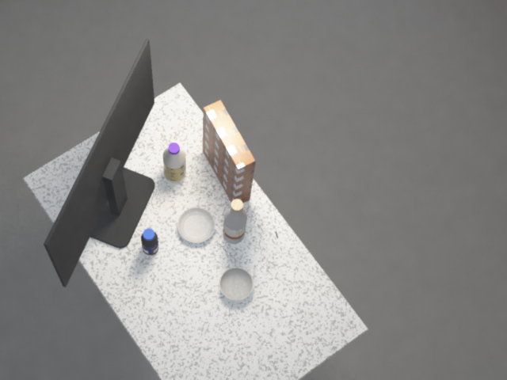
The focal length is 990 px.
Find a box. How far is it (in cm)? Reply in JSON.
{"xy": [227, 152], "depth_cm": 250.7}
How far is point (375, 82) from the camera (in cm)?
370.7
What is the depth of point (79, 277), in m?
3.378
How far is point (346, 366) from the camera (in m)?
3.319
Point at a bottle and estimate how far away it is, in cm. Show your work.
Pixel: (234, 222)
Opposite edges: (224, 220), (245, 223)
Apparent span = sqrt((245 - 224)^2 + (223 - 220)^2) = 21 px
Real span: about 5.5 cm
Distance from the camera = focal length * real span / apparent span = 990 * 5.5 / 21 = 259.3 cm
